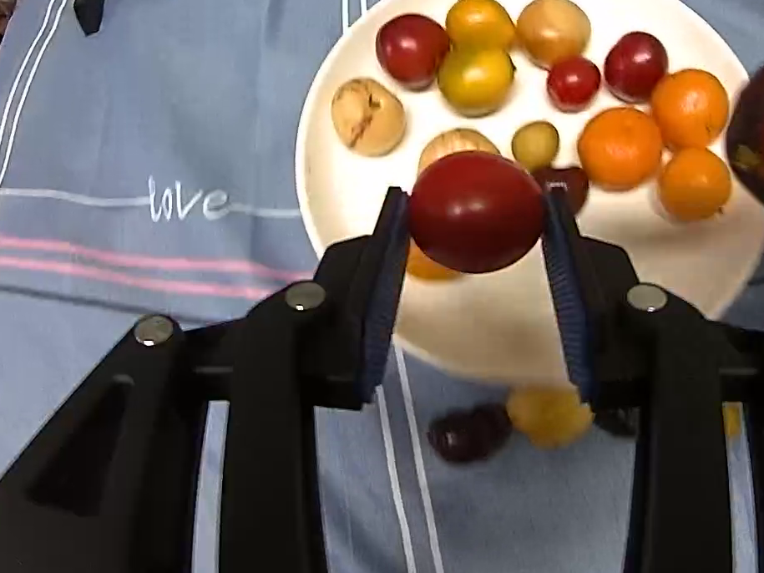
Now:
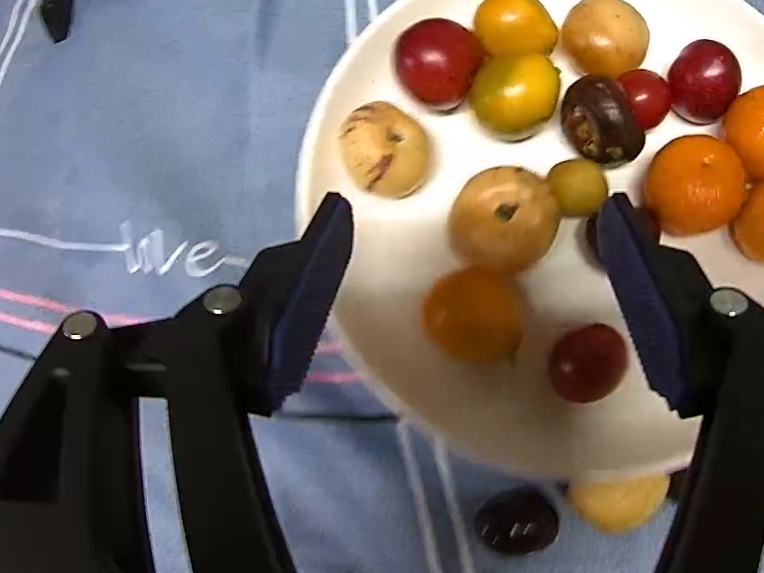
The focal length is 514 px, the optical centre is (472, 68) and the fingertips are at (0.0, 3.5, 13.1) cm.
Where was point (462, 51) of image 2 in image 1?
[433, 40]
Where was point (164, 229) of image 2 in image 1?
[182, 182]
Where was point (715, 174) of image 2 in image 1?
[635, 137]
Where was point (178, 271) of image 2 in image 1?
[195, 215]
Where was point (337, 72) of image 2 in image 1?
[332, 55]
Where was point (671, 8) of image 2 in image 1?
[616, 7]
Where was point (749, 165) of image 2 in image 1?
[667, 133]
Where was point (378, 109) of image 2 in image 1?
[362, 83]
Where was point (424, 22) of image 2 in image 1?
[403, 17]
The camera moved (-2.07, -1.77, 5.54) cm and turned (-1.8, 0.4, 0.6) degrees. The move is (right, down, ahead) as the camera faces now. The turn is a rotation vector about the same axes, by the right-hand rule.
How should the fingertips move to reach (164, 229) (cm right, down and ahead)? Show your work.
Match in image 1: (182, 182)
Lens distortion: too large to triangulate
Depth by eye ≈ 20.9 cm
Right of the camera ≈ -15.1 cm
Down from the camera ≈ 7.8 cm
Offset = (right, down, depth) - fingertips = (-15.1, 7.8, 20.9) - (0.0, 3.5, 13.1) = (-15.1, 4.3, 7.8) cm
Between the fingers? no
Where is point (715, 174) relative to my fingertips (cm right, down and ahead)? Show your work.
Match in image 1: (635, 137)
Lens distortion: too large to triangulate
Depth by eye ≈ 19.1 cm
Right of the camera ≈ 9.9 cm
Down from the camera ≈ 4.3 cm
Offset = (right, down, depth) - fingertips = (9.9, 4.3, 19.1) - (0.0, 3.5, 13.1) = (9.9, 0.8, 6.0) cm
Between the fingers? no
